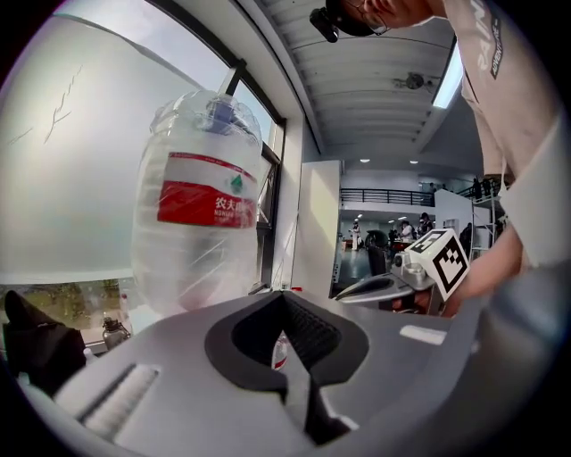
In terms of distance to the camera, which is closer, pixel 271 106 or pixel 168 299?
pixel 168 299

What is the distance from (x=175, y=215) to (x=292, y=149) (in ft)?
5.410

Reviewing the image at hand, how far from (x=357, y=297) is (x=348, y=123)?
2609 mm

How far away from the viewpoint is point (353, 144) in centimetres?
224.0

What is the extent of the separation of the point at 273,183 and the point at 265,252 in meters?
0.800

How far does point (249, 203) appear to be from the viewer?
0.239 meters

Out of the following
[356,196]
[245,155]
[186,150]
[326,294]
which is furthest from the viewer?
[356,196]

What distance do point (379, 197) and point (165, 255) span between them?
8.464 meters

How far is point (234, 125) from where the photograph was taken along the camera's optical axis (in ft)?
0.636

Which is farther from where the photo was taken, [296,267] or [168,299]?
[296,267]

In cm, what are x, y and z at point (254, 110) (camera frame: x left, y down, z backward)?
(31.7, -129.6, -119.2)

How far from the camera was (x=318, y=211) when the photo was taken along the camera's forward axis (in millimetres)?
1325

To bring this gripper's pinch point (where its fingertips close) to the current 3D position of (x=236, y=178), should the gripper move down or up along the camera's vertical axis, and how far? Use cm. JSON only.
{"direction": "up", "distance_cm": 13.1}

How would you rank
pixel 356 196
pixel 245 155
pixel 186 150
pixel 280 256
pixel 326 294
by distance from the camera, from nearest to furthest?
pixel 186 150
pixel 245 155
pixel 326 294
pixel 280 256
pixel 356 196

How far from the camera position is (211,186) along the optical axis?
0.564 feet

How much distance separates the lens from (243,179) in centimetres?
21.5

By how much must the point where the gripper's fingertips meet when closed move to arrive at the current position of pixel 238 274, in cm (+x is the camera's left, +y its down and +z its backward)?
(8.9, 3.2, -12.1)

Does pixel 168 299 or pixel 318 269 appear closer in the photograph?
pixel 168 299

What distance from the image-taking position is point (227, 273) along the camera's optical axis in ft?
0.689

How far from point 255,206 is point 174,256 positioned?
0.565 ft

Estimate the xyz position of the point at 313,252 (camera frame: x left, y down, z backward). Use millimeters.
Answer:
(-304, 251, -1328)

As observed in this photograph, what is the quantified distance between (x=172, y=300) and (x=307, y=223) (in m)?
1.293

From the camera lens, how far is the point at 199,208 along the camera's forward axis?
0.536ft

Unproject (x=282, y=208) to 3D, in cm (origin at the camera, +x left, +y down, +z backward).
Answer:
(1.2, -21.3, -148.9)

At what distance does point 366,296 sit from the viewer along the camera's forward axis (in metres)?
0.156

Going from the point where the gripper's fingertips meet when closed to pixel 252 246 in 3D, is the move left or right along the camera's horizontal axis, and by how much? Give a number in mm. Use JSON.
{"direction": "left", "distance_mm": 71}

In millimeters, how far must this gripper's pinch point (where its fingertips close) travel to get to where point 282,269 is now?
1392
